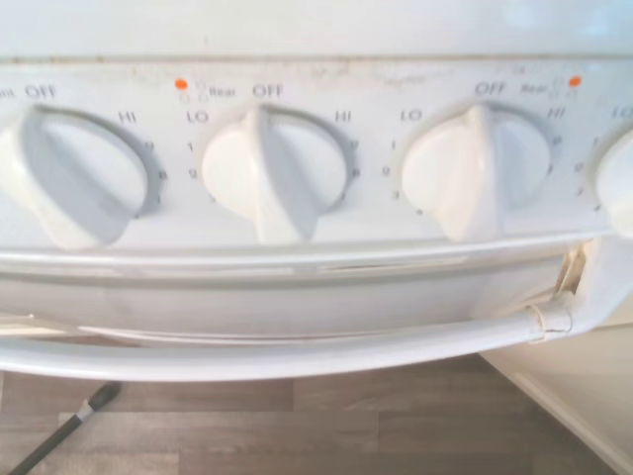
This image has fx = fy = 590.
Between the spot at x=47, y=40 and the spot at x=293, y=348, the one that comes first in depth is the spot at x=47, y=40.
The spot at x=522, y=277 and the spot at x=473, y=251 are 40 mm apart.
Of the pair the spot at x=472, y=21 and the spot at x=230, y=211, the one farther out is the spot at x=230, y=211.
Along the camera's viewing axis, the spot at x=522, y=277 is 291 mm out.
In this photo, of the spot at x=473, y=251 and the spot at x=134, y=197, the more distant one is the spot at x=473, y=251.
